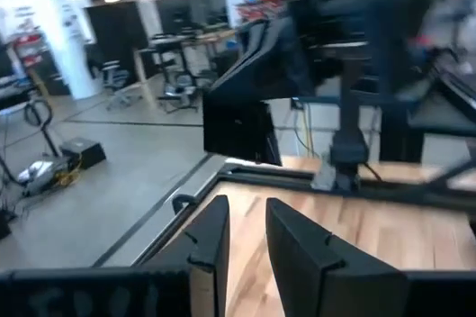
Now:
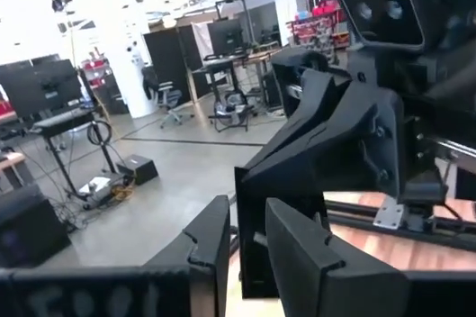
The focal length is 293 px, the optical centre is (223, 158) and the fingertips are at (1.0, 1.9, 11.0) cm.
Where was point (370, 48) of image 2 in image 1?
[301, 0]
